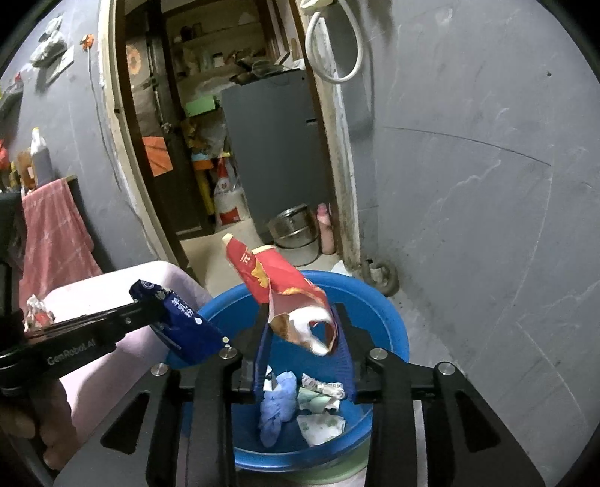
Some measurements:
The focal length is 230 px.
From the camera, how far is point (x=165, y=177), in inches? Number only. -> 52.8
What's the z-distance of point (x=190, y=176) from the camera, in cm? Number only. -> 137.9
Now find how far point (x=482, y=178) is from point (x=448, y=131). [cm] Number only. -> 12.6
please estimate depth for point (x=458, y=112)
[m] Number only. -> 0.308
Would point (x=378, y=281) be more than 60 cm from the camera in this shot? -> yes
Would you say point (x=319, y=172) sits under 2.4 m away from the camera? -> yes
